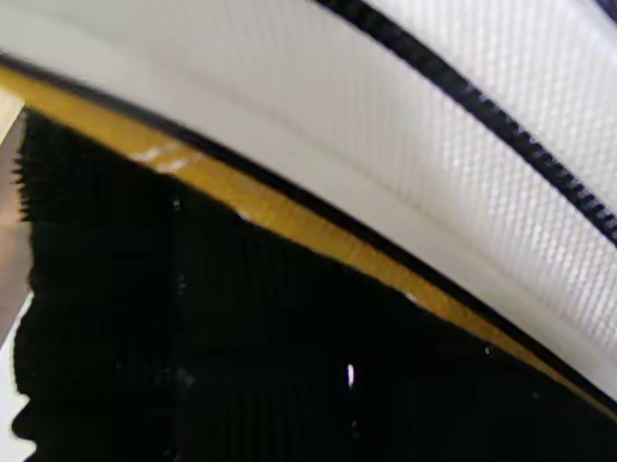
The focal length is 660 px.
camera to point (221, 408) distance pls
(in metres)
0.088 m, roughly.

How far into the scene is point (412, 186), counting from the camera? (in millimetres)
Depth: 74 mm.

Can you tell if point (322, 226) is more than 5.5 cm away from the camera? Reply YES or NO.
YES

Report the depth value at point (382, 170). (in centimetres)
Roughly 7.4 cm.

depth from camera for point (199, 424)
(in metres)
That's 0.088 m.

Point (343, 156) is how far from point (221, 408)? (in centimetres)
Around 3.7 cm.

